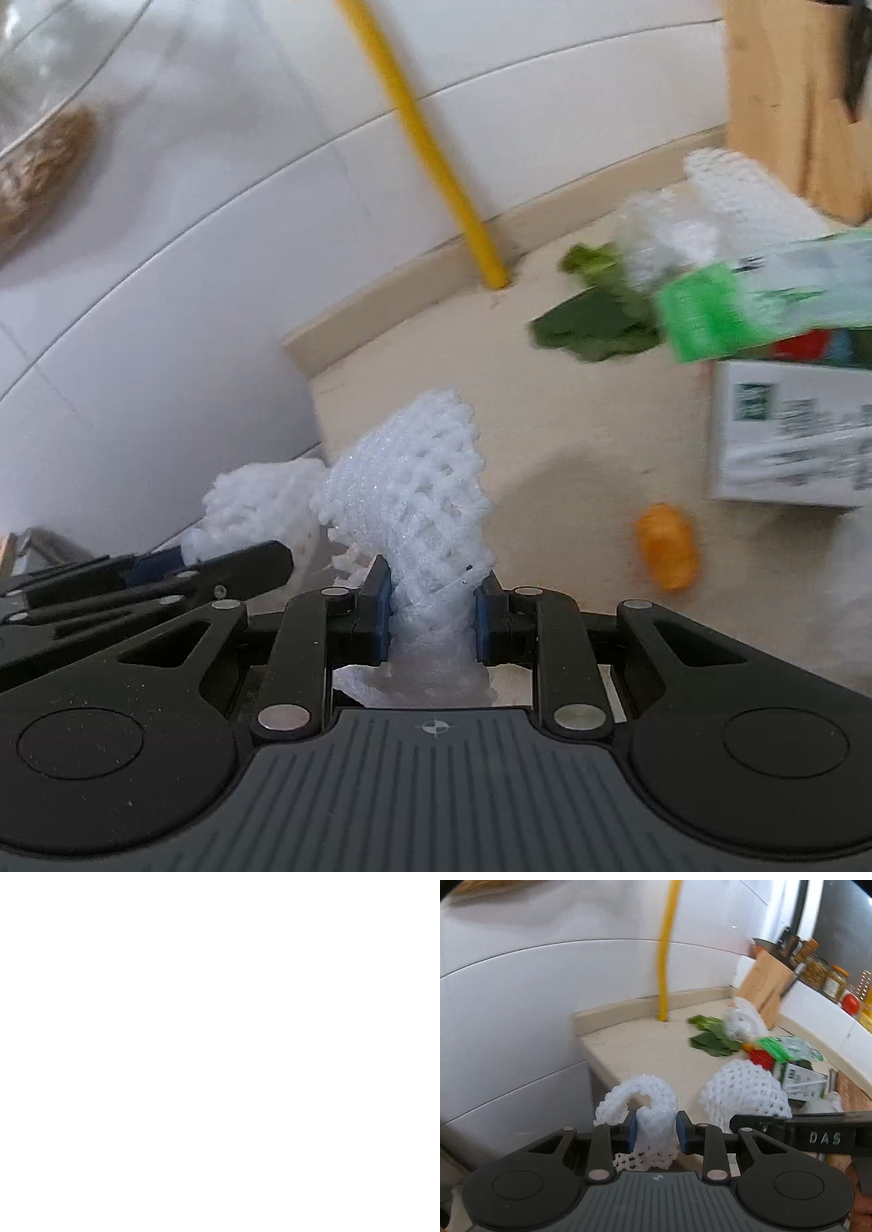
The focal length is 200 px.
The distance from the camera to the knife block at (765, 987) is 47 centimeters.
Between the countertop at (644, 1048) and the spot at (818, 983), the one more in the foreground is the countertop at (644, 1048).
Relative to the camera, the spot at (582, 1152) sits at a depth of 9 centimeters.
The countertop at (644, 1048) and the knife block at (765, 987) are 39 centimeters apart.
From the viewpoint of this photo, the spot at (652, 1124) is 13 centimeters away.
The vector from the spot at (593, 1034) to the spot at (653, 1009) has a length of 15 centimeters.
